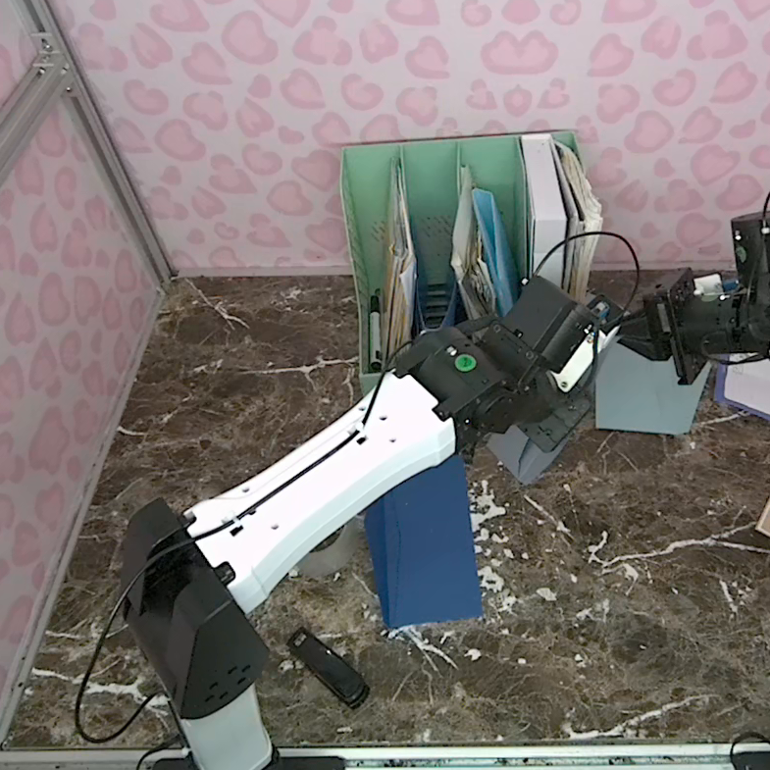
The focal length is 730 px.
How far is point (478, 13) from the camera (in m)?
0.949
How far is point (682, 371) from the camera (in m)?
0.705
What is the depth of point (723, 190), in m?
1.162
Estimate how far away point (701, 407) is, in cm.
105.3
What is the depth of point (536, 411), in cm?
62.7
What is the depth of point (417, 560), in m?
0.918
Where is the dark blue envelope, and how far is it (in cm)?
(424, 552), 92.1 cm
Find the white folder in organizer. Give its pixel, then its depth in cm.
(546, 207), 93.4 cm
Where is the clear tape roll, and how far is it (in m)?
(345, 549), 0.894 m
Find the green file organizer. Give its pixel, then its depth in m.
(448, 231), 0.908 m
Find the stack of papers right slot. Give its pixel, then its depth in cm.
(585, 244), 94.1 cm
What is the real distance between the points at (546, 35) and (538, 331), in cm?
56.7
